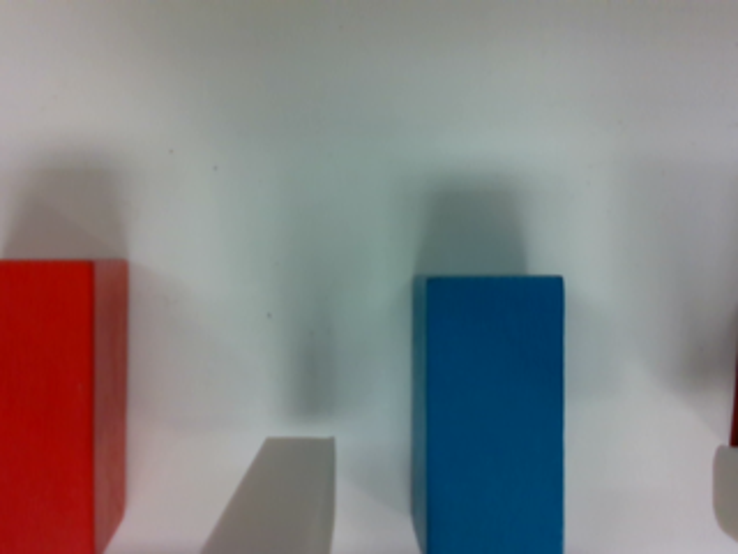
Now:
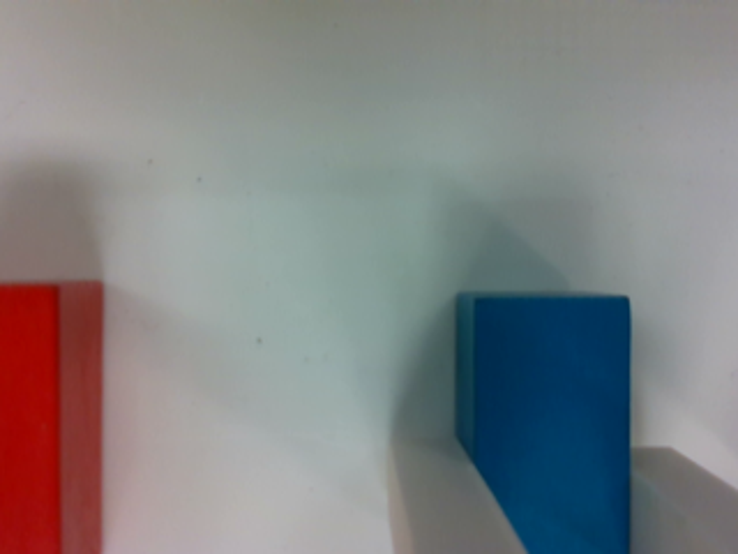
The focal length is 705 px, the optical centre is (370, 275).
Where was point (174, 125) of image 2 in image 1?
[193, 118]
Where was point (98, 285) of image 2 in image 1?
[124, 262]
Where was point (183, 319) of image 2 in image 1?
[200, 295]
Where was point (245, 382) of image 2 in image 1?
[256, 352]
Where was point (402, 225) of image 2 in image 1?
[400, 211]
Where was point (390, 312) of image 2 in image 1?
[389, 291]
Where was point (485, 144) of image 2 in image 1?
[476, 137]
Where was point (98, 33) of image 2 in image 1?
[124, 33]
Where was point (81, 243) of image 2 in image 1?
[109, 225]
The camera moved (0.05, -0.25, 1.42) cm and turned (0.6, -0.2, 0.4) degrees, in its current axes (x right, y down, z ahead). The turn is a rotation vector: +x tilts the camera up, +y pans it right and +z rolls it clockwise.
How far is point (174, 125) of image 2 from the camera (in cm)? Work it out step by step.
Same point in image 1: (193, 118)
Lens distortion: small
Without the rotation = (193, 118) rotated by (-0.6, 0.2, -0.4) degrees = (195, 127)
Parallax in x = 195 - 174 = 21 px
Pixels from centre = 195 - 370 = -175 px
Depth = (focal length × move right - pixels from centre × move ahead) / parallax = (705 × 0.05 - (-175) × 1.42) / 21 = (35.25 - (-248.5)) / 21 = 283.75 / 21 = 13.5 cm
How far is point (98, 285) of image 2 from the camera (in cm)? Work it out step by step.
Same point in image 1: (124, 262)
Lens distortion: small
Without the rotation = (124, 262) rotated by (-0.6, 0.2, -0.4) degrees = (127, 271)
Parallax in x = 127 - 98 = 29 px
Pixels from centre = 127 - 370 = -243 px
Depth = (focal length × move right - pixels from centre × move ahead) / parallax = (705 × 0.05 - (-243) × 1.42) / 29 = (35.25 - (-345.06)) / 29 = 380.31 / 29 = 13.1 cm
